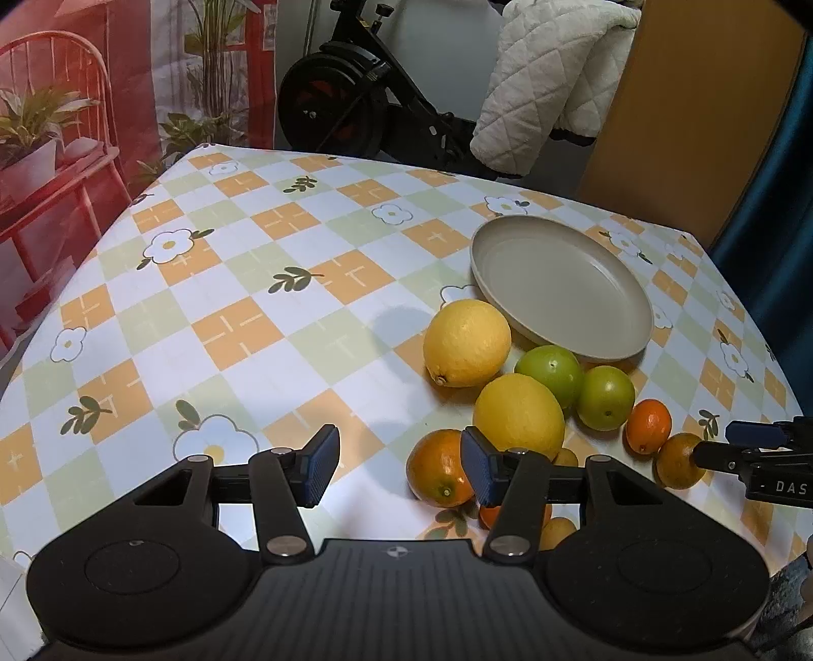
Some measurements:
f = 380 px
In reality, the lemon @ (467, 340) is six centimetres wide.
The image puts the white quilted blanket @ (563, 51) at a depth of fifty-six centimetres.
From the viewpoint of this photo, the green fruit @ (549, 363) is twenty-four centimetres away.
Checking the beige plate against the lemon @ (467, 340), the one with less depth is the lemon.
